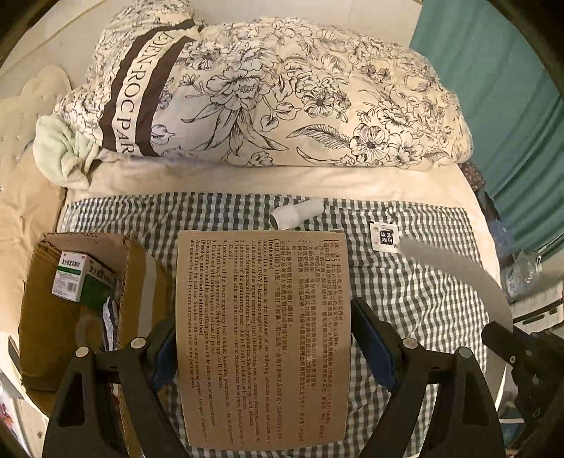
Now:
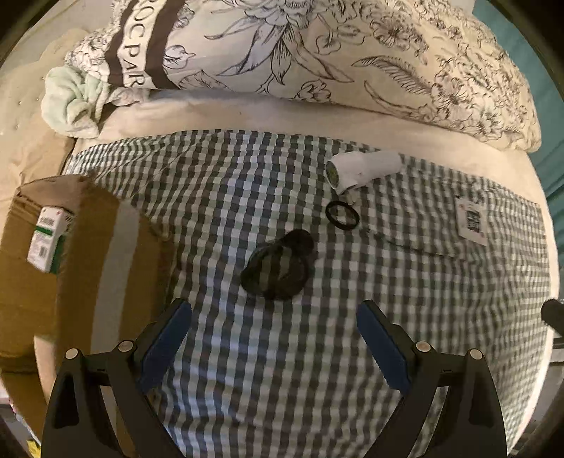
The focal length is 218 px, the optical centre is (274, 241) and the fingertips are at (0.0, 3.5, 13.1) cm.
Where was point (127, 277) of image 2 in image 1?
[152, 302]
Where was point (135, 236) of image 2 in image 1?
[155, 272]
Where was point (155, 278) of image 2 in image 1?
[165, 302]
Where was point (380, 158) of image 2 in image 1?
[307, 206]
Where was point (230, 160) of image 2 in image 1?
[204, 217]
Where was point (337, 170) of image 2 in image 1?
[276, 220]
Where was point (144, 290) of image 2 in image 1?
[160, 307]
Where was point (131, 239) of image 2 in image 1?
[153, 275]
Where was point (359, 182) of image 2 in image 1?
[292, 226]
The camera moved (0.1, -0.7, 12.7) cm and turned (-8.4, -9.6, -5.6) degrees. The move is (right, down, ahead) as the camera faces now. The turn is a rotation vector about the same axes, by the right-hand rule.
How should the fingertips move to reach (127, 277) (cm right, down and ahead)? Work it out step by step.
In image 1: (152, 302)
Lens distortion: large, but it mostly cancels out here
Corrected for the turn = (152, 302) rotated by (8.4, 9.6, 5.6) degrees = (195, 256)
Parallax in x = 195 - 127 = 68 px
Pixels from centre = 195 - 274 = -79 px
Depth = (focal length * move right - pixels from centre * move ahead) / parallax = (218 * 0.1 - (-79) * 12.7) / 68 = (21.8 - (-1003.3)) / 68 = 1025.1 / 68 = 15.1 cm
Right of the camera: about -12.4 cm
Down from the camera: about 3.0 cm
Offset = (right, down, depth) - fingertips = (-12.4, 3.0, 15.1) - (0.0, 3.5, 13.1) = (-12.4, -0.5, 2.0) cm
Between the fingers? no
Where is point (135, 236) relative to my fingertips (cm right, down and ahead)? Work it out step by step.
In image 1: (155, 272)
Lens distortion: large, but it mostly cancels out here
Corrected for the turn = (155, 272) rotated by (8.4, 9.6, 5.6) degrees = (199, 230)
Parallax in x = 199 - 135 = 64 px
Pixels from centre = 199 - 274 = -75 px
Depth = (focal length * move right - pixels from centre * move ahead) / parallax = (218 * 0.1 - (-75) * 12.7) / 64 = (21.8 - (-952.5)) / 64 = 974.3 / 64 = 15.2 cm
Right of the camera: about -11.4 cm
Down from the camera: about -0.4 cm
Offset = (right, down, depth) - fingertips = (-11.4, -0.4, 15.2) - (0.0, 3.5, 13.1) = (-11.4, -3.9, 2.1) cm
Between the fingers? no
